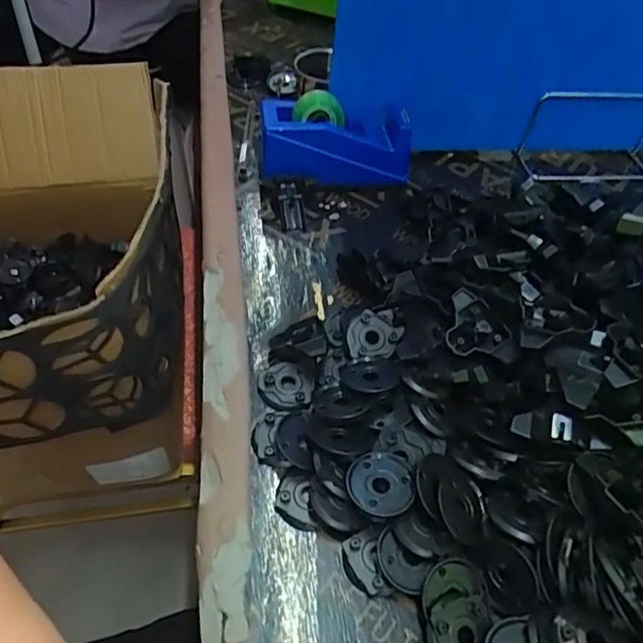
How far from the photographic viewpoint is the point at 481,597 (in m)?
0.34

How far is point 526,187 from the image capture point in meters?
0.47

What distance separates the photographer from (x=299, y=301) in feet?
1.57

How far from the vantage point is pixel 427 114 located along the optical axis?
0.57 meters

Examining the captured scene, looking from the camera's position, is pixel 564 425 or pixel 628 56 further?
pixel 628 56

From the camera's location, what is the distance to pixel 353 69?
0.52 m

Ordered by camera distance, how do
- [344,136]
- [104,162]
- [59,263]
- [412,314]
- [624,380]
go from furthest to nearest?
[104,162] → [59,263] → [344,136] → [412,314] → [624,380]

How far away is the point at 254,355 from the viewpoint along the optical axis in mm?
444

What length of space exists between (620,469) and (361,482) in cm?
15.4

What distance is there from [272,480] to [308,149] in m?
0.31

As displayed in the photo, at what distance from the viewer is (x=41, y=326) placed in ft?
1.37

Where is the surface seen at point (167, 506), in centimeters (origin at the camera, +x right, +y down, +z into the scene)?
(-20.6, 24.8, 77.4)

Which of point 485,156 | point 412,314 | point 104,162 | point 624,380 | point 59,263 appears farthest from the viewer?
point 104,162

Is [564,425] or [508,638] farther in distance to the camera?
[564,425]

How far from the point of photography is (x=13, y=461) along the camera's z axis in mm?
542

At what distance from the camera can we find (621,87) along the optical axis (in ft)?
1.91

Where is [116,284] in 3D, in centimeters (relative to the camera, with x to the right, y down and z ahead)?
(-16.1, -2.9, 45.1)

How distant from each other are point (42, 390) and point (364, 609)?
308 mm

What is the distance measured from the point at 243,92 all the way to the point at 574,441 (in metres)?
0.52

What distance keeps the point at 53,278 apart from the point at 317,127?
0.40 metres

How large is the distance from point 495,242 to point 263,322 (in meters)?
0.20

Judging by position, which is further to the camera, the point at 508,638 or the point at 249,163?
the point at 249,163

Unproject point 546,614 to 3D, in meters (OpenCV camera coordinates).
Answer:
(0.124, 0.162, 0.319)
